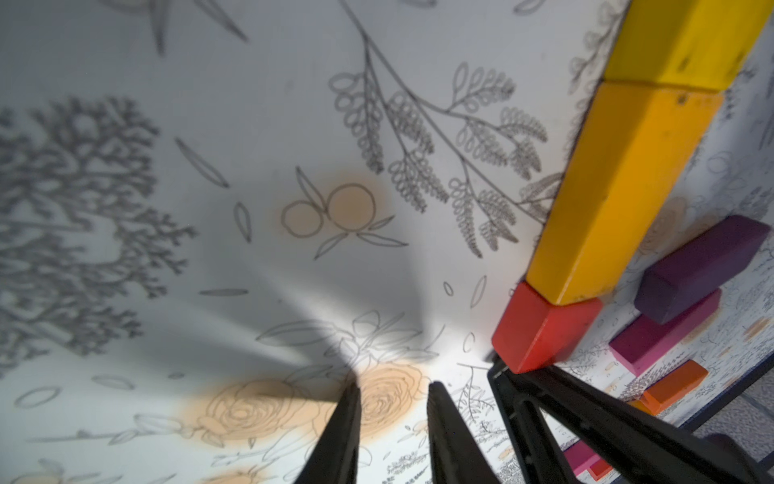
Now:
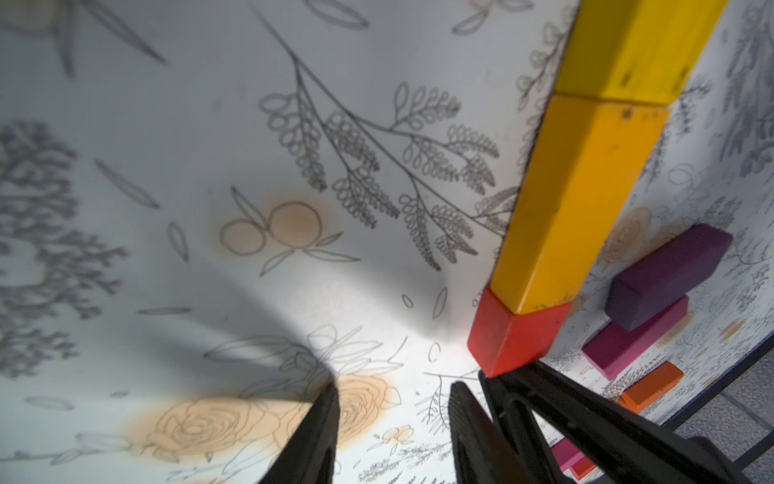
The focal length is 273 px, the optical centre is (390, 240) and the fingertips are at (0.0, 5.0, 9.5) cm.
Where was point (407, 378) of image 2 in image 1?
[441, 368]
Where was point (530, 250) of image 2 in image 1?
[573, 239]
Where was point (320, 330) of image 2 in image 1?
[365, 316]
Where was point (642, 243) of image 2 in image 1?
[676, 235]
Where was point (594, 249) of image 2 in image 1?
[636, 239]
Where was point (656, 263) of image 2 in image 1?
[690, 254]
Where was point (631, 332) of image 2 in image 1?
[662, 326]
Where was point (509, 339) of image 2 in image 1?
[544, 331]
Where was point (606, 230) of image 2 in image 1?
[650, 216]
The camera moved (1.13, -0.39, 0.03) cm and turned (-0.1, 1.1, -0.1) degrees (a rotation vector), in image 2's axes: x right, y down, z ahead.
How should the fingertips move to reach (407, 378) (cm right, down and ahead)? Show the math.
Match in image 1: (441, 368)
Lens distortion: small
With the camera's turn undone = (441, 368) rotated by (0.1, -1.1, 0.1) degrees = (435, 367)
Shift in x = 435 − 407 = 28 px
Pixels from centre = 435 − 390 = 45 px
Depth = (focal length × move right − pixels from centre × move ahead) / shift = (273 × 1.13 − 45 × 0.03) / 28 = (308.49 − 1.35) / 28 = 307.14 / 28 = 11.0 cm
Right of the camera ≈ 0.7 cm
Down from the camera ≈ 5.2 cm
Offset = (right, down, depth) − fingertips = (0.7, 5.2, 11.0) − (0.0, 5.0, 9.5) = (0.7, 0.2, 1.5) cm
Would closing now pinch that exact spot? maybe
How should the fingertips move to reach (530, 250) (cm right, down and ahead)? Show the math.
Match in image 1: (573, 239)
Lens distortion: small
With the camera's turn undone = (573, 239) rotated by (0.1, -1.1, 0.1) degrees = (566, 239)
Shift in x = 566 − 530 = 36 px
Pixels from centre = 566 − 390 = 176 px
Depth = (focal length × move right − pixels from centre × move ahead) / shift = (273 × 1.13 − 176 × 0.03) / 36 = (308.49 − 5.28) / 36 = 303.21 / 36 = 8.4 cm
Right of the camera = (x − centre x) × depth / focal length = (530 − 390) × 8.4 / 273 = 4.3 cm
Down from the camera = (y − centre y) × depth / focal length = (250 − 240) × 8.4 / 273 = 0.3 cm
Offset = (right, down, depth) − fingertips = (4.3, 0.3, 8.4) − (0.0, 5.0, 9.5) = (4.3, -4.7, -1.1) cm
Would closing now pinch that exact spot? no
